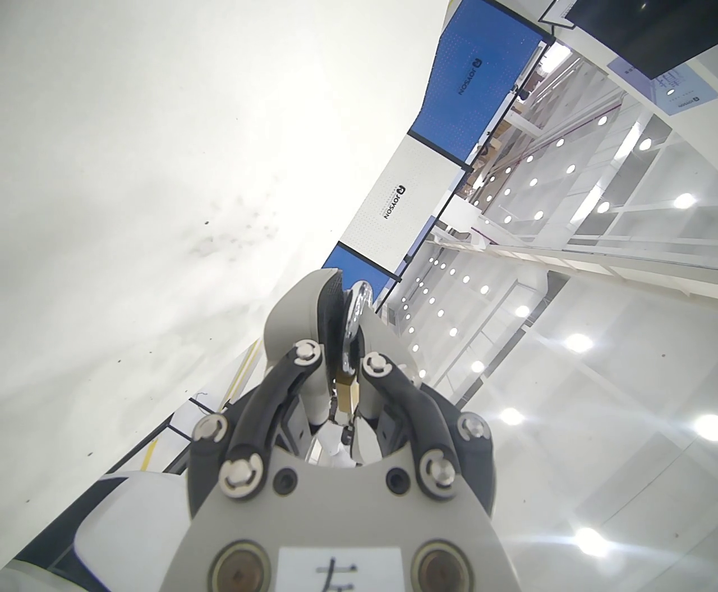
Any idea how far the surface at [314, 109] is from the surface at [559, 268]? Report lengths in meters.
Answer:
Roughly 10.68 m in a straight line.
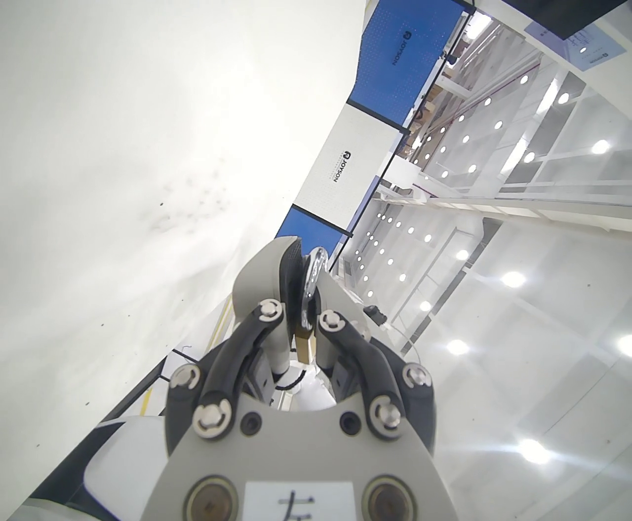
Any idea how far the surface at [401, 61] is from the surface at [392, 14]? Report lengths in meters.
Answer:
Roughly 0.50 m in a straight line.
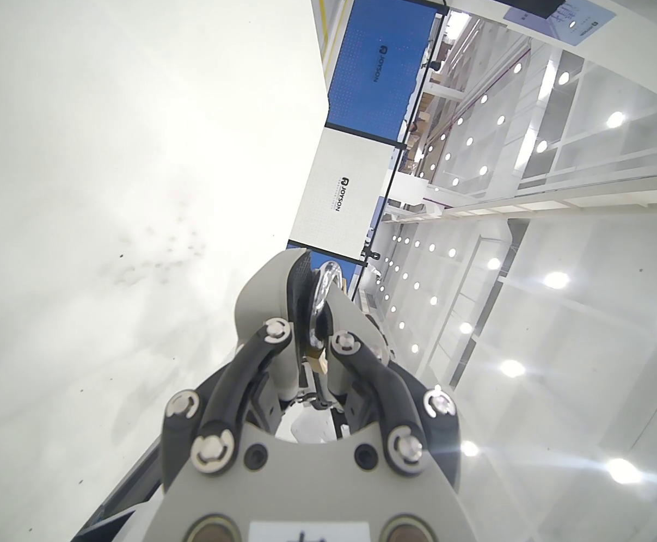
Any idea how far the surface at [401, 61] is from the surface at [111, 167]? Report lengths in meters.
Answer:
Roughly 3.56 m in a straight line.
